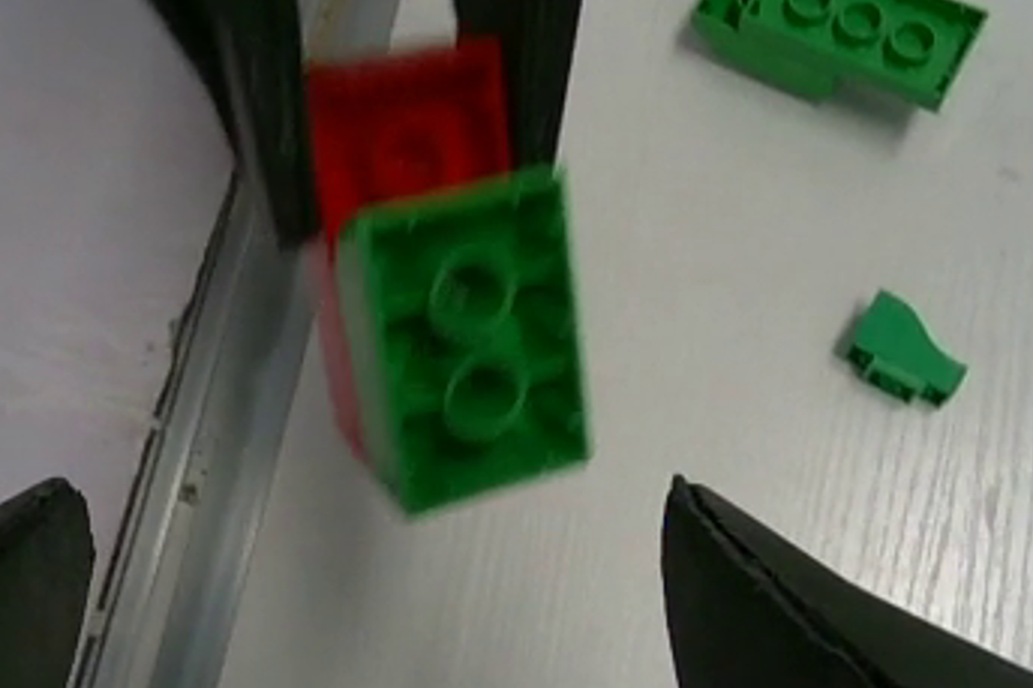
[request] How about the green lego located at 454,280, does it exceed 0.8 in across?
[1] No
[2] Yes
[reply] [2]
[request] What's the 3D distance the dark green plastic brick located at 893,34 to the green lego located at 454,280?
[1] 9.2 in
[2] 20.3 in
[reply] [1]
